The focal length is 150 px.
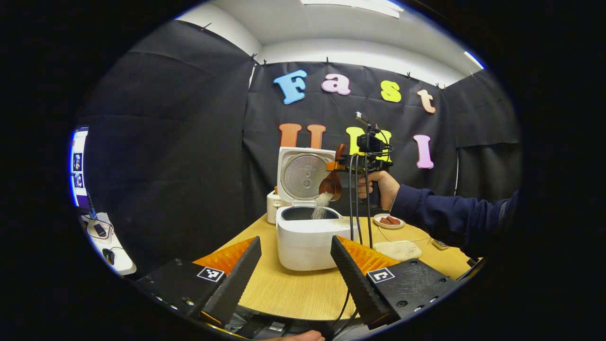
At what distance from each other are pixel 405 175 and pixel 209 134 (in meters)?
1.307

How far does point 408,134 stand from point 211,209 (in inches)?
57.28

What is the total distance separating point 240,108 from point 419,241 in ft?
4.471

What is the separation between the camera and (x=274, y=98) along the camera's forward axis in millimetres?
980

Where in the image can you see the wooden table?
[293, 289]

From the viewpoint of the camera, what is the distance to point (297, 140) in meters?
0.981

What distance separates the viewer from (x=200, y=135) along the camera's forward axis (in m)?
0.671

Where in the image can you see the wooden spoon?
(331,183)

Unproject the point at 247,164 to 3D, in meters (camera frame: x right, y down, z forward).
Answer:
(-0.383, -0.065, 0.981)

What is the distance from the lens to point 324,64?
92.4 centimetres

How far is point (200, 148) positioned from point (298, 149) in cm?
56.9

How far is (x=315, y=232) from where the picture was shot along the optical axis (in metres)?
0.306

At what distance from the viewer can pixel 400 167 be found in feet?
2.973

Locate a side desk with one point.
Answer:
(107, 241)

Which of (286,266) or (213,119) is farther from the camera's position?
(213,119)

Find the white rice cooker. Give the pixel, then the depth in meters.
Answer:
(307, 241), 0.308 meters

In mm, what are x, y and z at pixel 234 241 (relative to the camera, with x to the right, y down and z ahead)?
(-257, 290, 464)

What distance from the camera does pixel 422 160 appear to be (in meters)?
0.858

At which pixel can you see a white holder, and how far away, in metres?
[271,204], 0.662 metres

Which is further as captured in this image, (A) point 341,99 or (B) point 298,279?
(A) point 341,99

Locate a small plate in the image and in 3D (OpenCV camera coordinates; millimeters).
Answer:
(389, 220), at (491, 311, 720)

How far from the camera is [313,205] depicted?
58.0 cm

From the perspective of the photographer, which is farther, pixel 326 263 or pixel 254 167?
pixel 254 167
